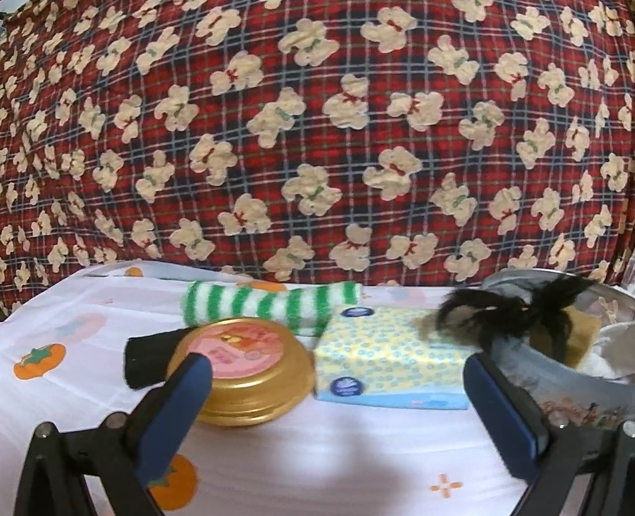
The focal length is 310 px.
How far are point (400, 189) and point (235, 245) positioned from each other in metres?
0.252

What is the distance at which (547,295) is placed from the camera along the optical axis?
0.621 feet

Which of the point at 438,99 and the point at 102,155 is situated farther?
the point at 102,155

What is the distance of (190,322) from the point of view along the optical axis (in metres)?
0.313

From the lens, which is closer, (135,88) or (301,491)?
(301,491)

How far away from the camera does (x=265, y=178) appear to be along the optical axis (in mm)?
402

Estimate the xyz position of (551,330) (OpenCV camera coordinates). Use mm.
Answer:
(175, 53, 172)

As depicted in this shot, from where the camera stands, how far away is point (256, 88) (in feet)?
1.178

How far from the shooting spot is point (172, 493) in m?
0.135

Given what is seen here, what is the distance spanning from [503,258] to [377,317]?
0.312 metres

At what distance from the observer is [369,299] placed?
16.66 inches

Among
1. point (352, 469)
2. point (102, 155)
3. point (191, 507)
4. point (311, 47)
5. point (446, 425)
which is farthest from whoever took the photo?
point (102, 155)

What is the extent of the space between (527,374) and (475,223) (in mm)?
285

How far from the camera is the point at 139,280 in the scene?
1.564 ft

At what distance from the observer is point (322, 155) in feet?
1.266

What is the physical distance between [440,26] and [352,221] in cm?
32.0

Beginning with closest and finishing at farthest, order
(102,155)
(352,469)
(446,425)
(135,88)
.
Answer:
1. (352,469)
2. (446,425)
3. (135,88)
4. (102,155)

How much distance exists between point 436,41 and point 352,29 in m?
0.118

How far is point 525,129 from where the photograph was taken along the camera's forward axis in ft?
1.126

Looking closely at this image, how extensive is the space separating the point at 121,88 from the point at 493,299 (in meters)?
0.581

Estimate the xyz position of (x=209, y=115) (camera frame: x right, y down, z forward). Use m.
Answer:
(-0.154, -0.202, 0.375)

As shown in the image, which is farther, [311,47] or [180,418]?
[311,47]

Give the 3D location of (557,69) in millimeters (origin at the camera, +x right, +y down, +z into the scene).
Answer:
(373, -310, 293)
